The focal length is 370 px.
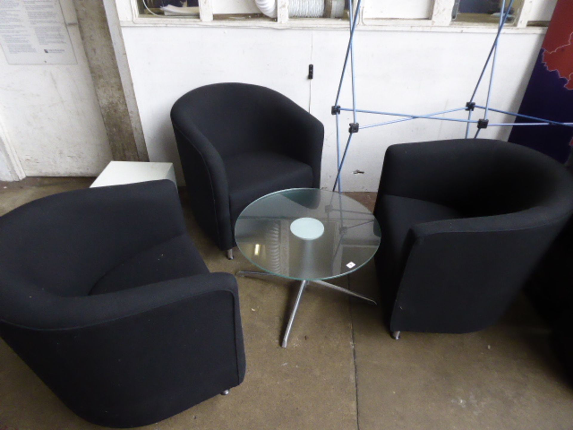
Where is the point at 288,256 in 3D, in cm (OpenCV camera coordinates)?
(1, 18, 164)

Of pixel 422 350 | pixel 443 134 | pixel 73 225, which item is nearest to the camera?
pixel 73 225

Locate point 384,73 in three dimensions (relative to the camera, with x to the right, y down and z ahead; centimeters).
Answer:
(63, -91, 239)

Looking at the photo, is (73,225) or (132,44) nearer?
(73,225)

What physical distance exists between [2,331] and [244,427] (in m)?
0.88

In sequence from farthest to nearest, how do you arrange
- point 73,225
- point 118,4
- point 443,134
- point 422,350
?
point 443,134 > point 118,4 > point 422,350 > point 73,225

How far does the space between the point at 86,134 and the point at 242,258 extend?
160 cm

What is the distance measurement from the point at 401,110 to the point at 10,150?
9.37 ft

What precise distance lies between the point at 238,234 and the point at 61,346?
3.04 ft

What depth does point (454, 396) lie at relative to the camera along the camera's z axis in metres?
1.52

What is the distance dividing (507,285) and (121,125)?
2528 mm

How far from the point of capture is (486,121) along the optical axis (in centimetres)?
211

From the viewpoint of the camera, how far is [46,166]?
291 centimetres

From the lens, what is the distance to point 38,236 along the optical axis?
1245 mm

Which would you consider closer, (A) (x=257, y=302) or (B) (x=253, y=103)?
(A) (x=257, y=302)

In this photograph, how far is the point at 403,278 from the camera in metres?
1.46

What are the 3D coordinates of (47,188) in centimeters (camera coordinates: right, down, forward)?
(-181, -20, 282)

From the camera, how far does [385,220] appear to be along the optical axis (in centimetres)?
186

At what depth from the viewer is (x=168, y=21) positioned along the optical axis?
2188 mm

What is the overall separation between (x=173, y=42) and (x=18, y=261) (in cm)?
165

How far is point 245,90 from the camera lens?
7.71 ft

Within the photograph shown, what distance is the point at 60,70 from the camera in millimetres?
2508

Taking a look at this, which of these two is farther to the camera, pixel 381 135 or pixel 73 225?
pixel 381 135
